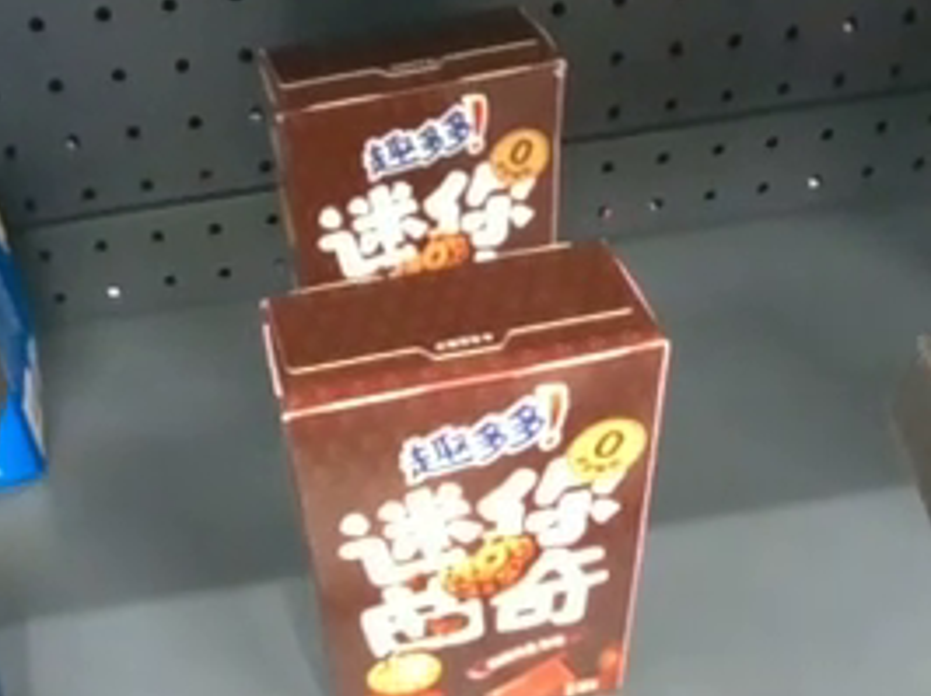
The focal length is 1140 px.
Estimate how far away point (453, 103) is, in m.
0.406
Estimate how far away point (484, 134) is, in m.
0.417
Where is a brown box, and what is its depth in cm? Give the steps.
Location: (470, 382)
Endpoints: (304, 524), (651, 457)
Size in pixels = √((651 − 304)² + (524 − 457)²) = 353 px
True size ≈ 9.5 cm
Depth = focal length × true size ÷ size in pixels = 1140 × 9.5 ÷ 353 = 30.7 cm
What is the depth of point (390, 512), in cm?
30.3
